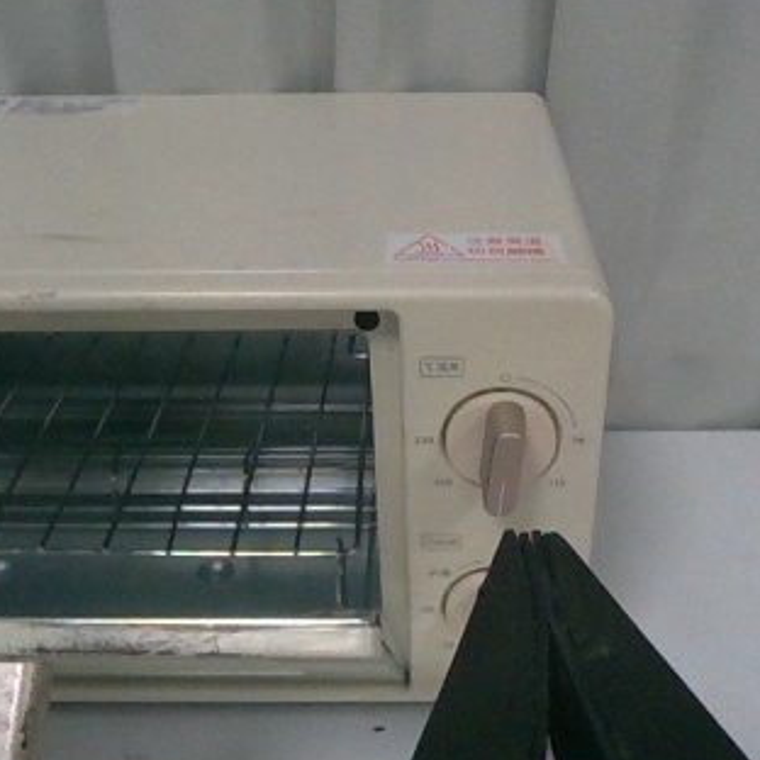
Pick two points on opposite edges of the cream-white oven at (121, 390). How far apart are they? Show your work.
Actual size ~ 25.4 cm
Edge pixels: (119, 99), (124, 698)
Apparent size = sqrt((124 - 119)**2 + (698 - 99)**2) = 599 px
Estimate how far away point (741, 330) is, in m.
0.525
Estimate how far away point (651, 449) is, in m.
0.552
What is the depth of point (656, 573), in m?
0.470
